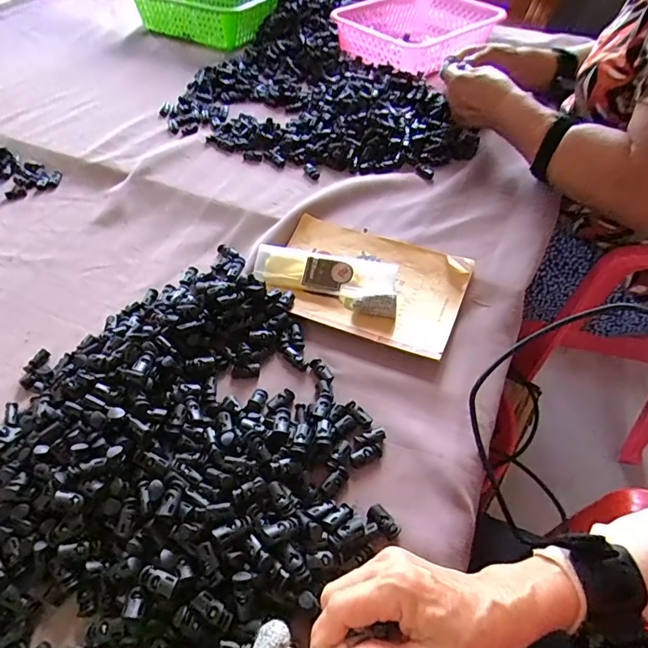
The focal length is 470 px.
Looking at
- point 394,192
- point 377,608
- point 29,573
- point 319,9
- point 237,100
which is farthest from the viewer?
point 319,9

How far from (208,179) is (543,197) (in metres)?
0.46

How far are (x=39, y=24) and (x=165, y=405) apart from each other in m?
1.10

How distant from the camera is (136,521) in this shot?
322 millimetres

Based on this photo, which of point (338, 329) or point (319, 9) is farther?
point (319, 9)

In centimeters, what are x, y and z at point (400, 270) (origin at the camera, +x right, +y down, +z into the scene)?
(8.5, -6.0, 53.7)

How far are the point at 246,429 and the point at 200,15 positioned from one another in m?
0.89

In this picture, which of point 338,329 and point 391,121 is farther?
point 391,121

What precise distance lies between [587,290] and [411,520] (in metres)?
0.51

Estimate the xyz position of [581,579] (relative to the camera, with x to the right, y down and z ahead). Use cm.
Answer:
(15.6, 15.6, 29.2)

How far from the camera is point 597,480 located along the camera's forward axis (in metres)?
1.03

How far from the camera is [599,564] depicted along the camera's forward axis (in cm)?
29.4

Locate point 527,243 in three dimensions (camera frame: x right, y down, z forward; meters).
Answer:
(0.236, -0.093, 0.568)

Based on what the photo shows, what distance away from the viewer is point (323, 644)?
269mm

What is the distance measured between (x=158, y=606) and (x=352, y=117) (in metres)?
0.65

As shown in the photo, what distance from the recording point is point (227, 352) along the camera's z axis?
1.483 ft

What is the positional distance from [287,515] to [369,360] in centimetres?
18.3

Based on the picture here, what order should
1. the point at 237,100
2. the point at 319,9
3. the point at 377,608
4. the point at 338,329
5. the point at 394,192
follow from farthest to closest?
the point at 319,9, the point at 237,100, the point at 394,192, the point at 338,329, the point at 377,608

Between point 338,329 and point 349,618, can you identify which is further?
point 338,329

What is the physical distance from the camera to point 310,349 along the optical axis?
47.1 cm

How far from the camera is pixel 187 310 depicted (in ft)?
1.47

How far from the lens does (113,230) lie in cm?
59.0

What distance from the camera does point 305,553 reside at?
32.3cm
